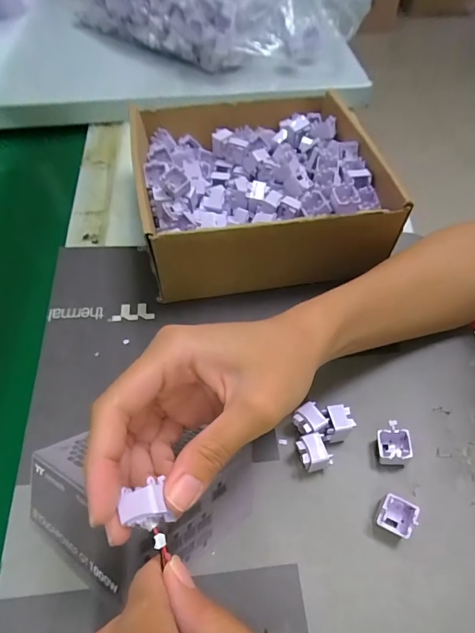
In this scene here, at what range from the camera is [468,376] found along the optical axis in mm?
311

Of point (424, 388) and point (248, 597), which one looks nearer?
point (248, 597)

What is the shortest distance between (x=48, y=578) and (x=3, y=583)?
0.93 inches

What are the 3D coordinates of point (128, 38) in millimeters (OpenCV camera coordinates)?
(-150, -373, 624)

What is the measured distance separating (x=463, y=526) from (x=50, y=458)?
0.267 meters

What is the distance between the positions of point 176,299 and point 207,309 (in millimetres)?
28

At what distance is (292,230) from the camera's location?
307 mm

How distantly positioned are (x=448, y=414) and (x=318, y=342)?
5.65 inches

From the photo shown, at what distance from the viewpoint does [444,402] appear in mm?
287

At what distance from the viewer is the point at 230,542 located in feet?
0.730

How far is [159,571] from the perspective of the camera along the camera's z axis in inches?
5.71

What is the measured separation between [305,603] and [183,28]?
624 mm

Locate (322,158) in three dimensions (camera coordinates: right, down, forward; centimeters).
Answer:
(7.7, -13.7, 39.0)

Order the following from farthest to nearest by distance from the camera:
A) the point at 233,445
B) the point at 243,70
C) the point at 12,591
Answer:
the point at 243,70
the point at 12,591
the point at 233,445

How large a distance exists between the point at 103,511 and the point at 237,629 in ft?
0.226

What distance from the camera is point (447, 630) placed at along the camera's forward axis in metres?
0.192

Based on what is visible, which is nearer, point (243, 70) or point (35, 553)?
point (35, 553)

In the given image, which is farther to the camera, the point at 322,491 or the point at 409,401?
the point at 409,401

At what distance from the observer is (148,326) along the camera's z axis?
1.079ft

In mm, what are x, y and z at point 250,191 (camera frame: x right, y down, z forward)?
(11, -106, 380)

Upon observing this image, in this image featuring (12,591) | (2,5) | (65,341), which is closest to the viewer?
(12,591)

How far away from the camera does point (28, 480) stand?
24.1 centimetres

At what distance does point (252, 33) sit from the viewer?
537 mm
